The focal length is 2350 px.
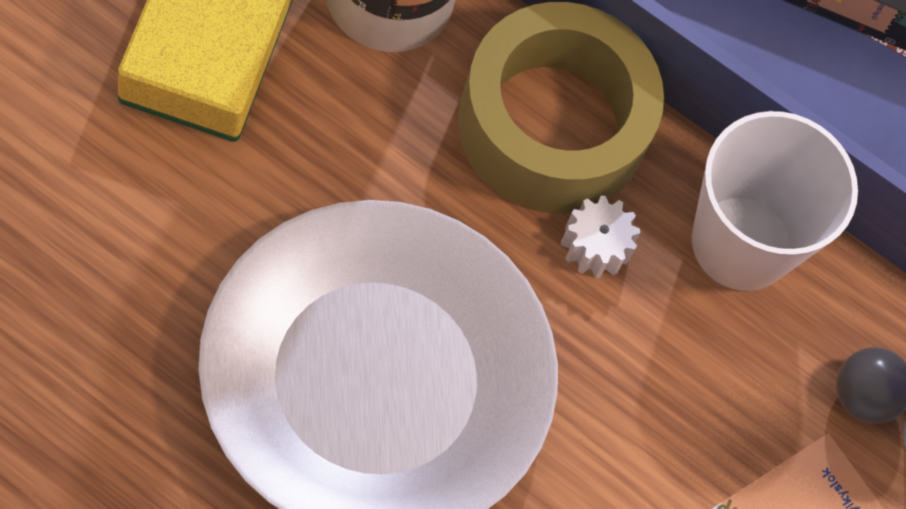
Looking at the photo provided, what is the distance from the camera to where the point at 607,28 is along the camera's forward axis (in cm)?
134.1

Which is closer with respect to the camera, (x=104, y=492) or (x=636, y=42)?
(x=104, y=492)

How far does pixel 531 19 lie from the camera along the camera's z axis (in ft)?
4.384

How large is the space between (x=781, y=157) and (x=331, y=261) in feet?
0.849

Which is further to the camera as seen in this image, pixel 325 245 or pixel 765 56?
pixel 765 56

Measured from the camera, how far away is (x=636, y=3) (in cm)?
131.9

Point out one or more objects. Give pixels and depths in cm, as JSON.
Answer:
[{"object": "gear", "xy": [600, 237], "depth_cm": 131.9}, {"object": "ball", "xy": [873, 385], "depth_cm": 128.8}]

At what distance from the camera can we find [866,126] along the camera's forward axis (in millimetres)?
1391

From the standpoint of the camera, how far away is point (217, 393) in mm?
1257

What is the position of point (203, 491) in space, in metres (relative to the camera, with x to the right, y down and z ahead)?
(-0.133, 0.127, 1.256)

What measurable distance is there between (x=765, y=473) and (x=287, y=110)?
33.9 centimetres

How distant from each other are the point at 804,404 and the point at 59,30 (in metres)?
0.474

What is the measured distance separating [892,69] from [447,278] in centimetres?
30.9

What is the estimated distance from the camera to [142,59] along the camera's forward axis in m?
1.303

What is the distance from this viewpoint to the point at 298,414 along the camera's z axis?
1.275m

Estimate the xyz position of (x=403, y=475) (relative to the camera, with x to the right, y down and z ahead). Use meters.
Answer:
(-0.027, 0.119, 1.269)

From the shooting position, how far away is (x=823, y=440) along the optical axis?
4.315 feet
